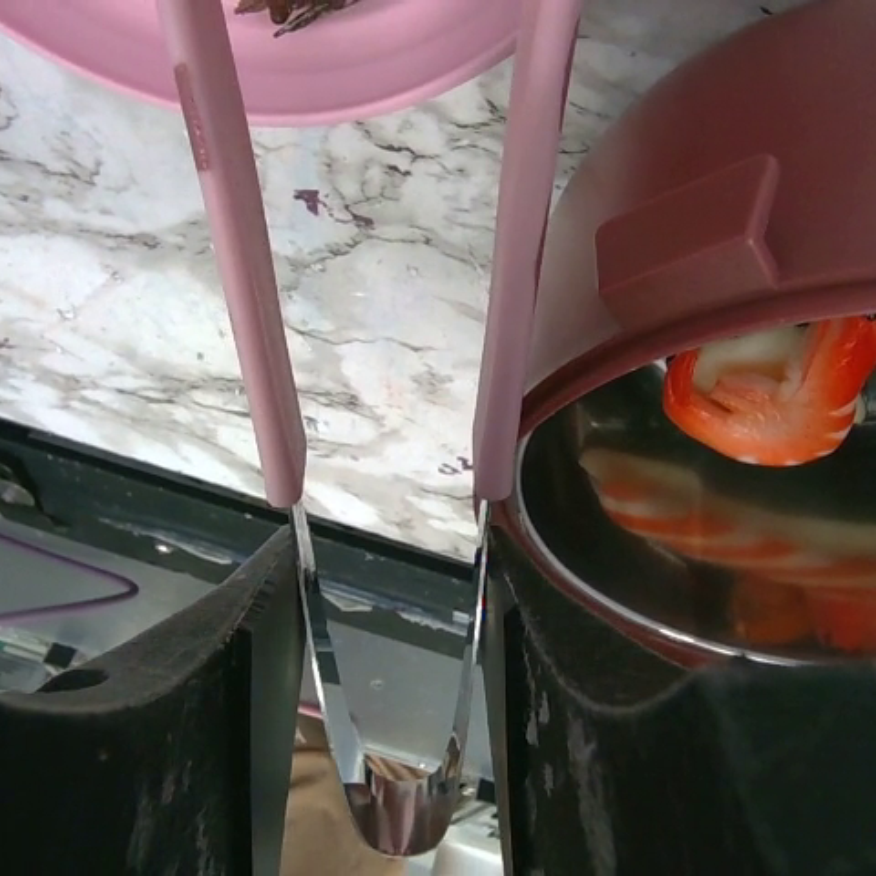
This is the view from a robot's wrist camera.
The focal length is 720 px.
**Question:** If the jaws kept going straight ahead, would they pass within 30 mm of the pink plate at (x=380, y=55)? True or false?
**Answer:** False.

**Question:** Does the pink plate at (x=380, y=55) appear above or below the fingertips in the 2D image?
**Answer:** Above.

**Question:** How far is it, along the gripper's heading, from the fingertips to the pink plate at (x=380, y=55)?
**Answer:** Roughly 94 mm.

